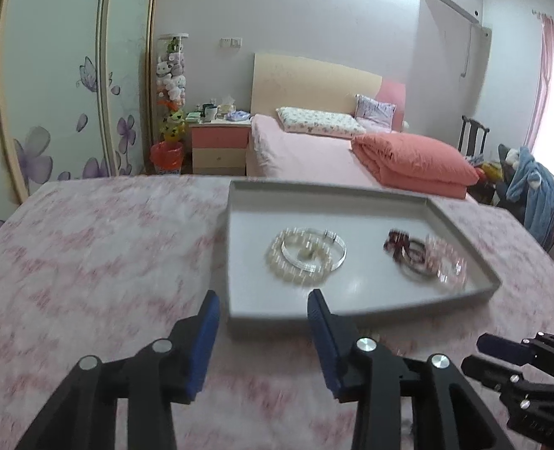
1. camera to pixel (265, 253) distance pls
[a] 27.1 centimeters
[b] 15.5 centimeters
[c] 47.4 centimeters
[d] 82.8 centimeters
a
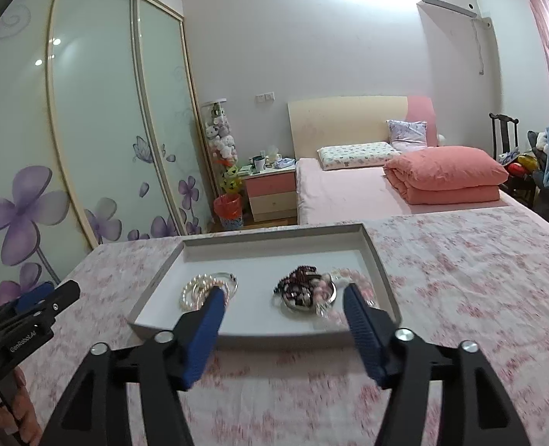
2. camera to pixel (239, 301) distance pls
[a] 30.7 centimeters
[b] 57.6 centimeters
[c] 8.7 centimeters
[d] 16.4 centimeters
a
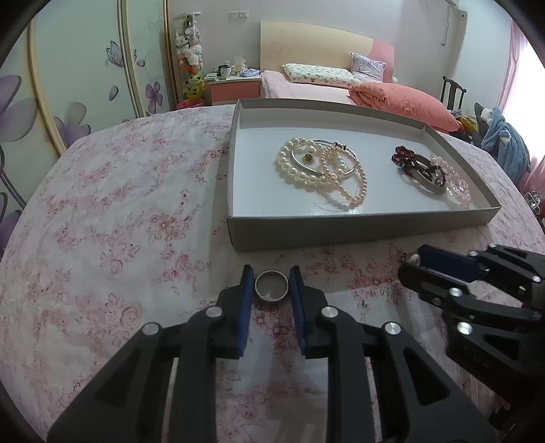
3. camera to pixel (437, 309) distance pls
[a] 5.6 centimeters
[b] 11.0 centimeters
b
